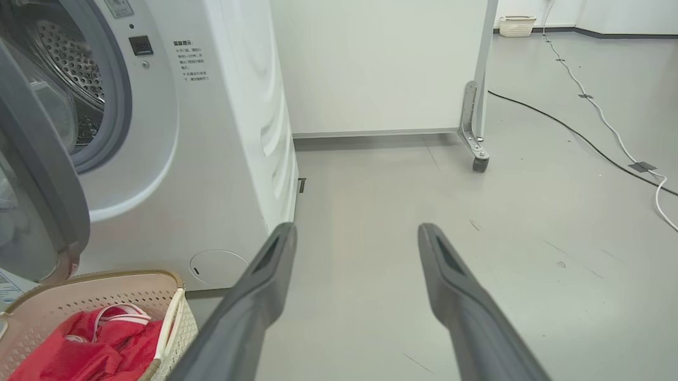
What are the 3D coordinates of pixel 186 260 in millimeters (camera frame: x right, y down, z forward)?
(-262, 119, 532)

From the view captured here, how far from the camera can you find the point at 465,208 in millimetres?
803

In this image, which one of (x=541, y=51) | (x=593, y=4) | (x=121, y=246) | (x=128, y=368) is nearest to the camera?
(x=128, y=368)

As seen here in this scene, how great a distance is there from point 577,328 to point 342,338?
0.41 m

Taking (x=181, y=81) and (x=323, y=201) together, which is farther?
(x=323, y=201)

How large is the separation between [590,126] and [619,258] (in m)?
0.72

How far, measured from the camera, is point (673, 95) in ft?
4.39

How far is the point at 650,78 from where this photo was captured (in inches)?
60.29

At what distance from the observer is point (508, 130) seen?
3.786 ft

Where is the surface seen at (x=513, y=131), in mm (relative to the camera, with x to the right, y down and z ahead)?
(642, -220, 1151)

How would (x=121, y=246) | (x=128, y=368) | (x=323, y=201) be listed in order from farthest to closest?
(x=323, y=201) → (x=121, y=246) → (x=128, y=368)

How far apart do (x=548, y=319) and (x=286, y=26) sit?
890mm

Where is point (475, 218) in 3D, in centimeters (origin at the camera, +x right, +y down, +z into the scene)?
(33.9, 6.9, 77.1)

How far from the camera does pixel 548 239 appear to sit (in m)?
0.69

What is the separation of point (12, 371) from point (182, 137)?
42.1 cm

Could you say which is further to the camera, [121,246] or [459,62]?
[459,62]

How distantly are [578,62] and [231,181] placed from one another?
218.5 cm

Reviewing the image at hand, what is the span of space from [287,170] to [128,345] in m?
0.45

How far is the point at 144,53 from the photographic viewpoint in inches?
14.04

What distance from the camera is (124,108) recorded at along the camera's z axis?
15.41 inches

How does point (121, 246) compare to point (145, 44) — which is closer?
point (145, 44)

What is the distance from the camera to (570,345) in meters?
0.49

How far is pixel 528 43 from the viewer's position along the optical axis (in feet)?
7.21
